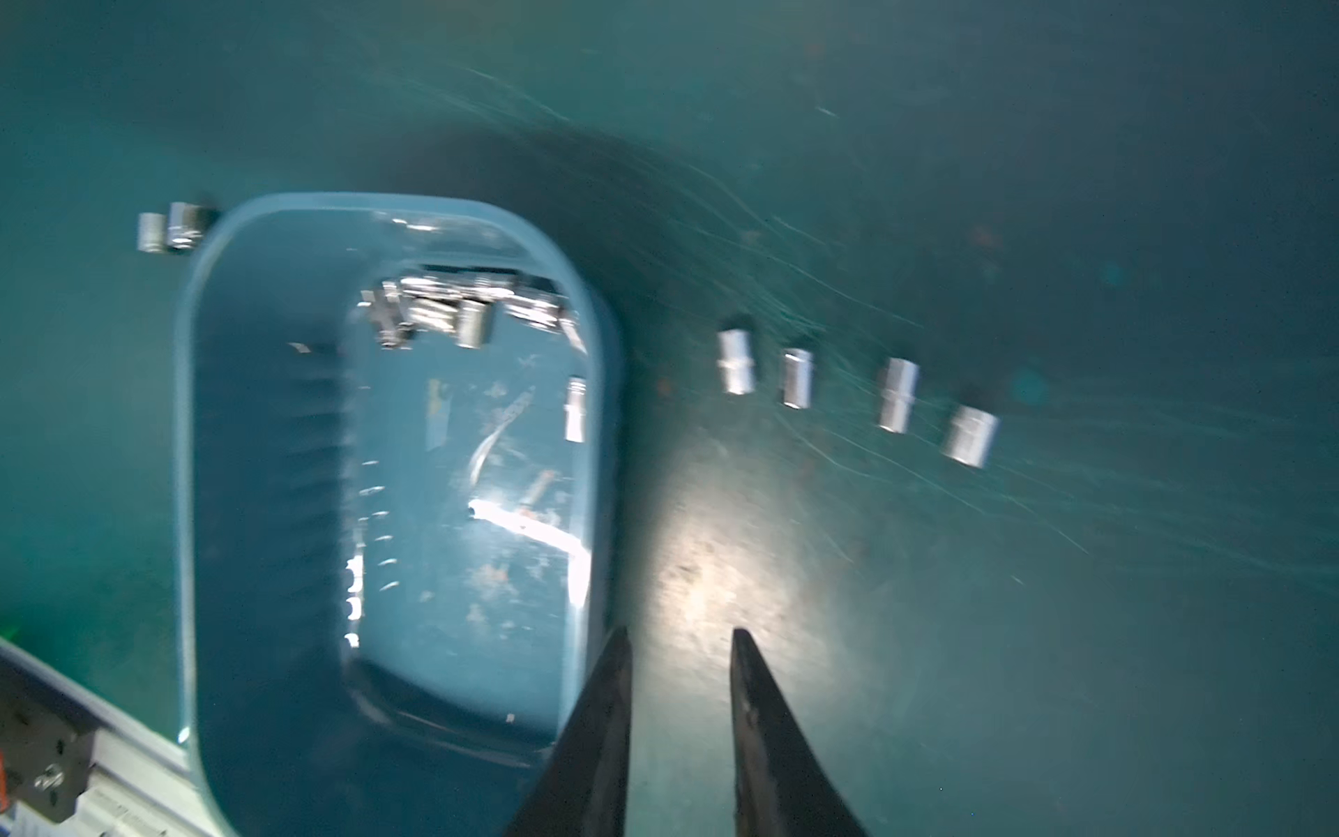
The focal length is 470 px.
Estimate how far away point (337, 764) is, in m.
0.213
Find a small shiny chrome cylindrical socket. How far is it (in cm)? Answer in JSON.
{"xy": [899, 379], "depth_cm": 17.9}
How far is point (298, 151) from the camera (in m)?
0.232
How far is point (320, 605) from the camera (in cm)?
23.7
